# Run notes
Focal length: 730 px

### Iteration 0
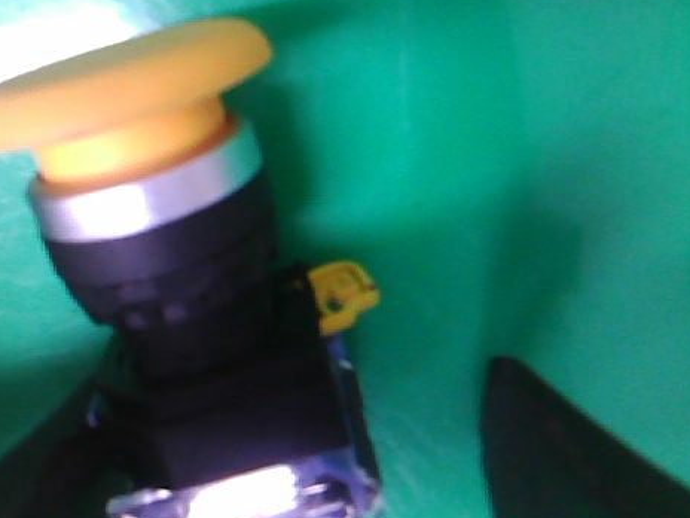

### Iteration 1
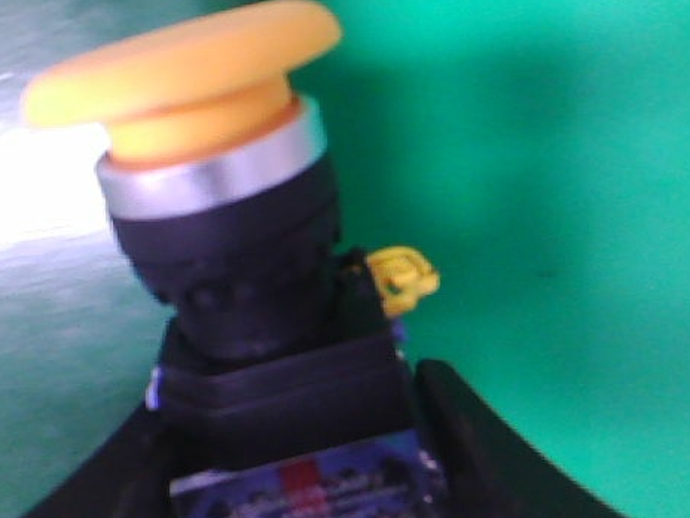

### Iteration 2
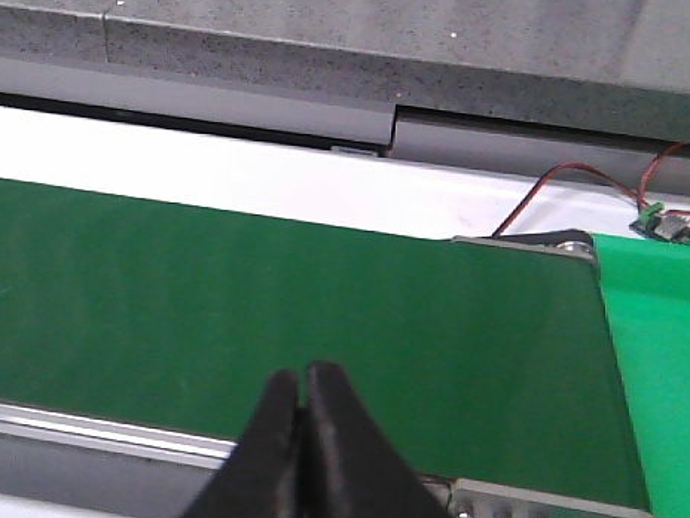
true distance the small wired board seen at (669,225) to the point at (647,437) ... 7.6in
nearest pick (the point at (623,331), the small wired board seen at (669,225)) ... the point at (623,331)
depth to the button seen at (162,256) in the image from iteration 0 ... 3.2in
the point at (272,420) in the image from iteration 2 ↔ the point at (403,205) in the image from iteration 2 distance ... 18.1in
